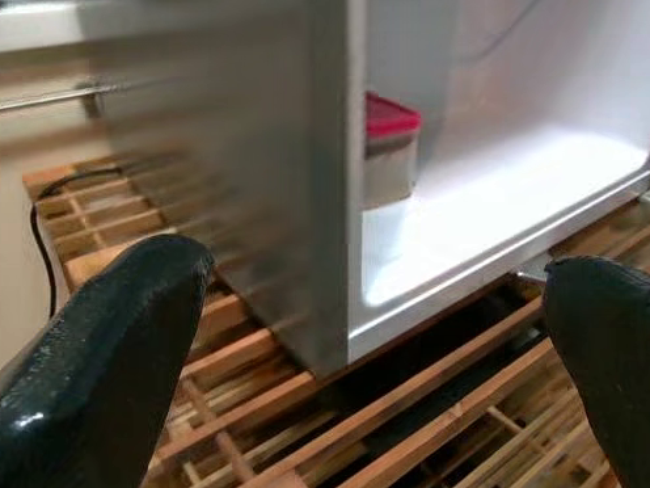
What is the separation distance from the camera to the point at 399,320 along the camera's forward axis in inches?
13.38

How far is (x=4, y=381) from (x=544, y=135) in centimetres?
55.4

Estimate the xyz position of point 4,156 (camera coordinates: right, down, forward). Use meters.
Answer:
(-0.337, -0.092, 0.557)

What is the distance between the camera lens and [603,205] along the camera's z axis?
0.457m

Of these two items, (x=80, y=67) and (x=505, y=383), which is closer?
(x=505, y=383)

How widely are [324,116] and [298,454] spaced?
0.168m

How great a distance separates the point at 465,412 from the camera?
311 mm

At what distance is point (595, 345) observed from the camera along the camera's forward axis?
0.285 feet

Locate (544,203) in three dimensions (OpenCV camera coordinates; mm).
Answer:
(181, -33, 433)

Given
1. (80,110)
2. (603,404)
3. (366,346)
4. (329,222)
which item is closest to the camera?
(603,404)

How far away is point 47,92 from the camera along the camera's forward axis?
1.811ft

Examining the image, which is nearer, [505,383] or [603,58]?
[505,383]

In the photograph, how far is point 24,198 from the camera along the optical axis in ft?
1.924

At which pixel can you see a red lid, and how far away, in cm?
[388,118], 42.0 cm

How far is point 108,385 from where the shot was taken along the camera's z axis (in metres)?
0.063

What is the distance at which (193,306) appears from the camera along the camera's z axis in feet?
0.304

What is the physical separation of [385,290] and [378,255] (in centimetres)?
4.3

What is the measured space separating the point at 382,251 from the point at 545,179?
0.622 feet
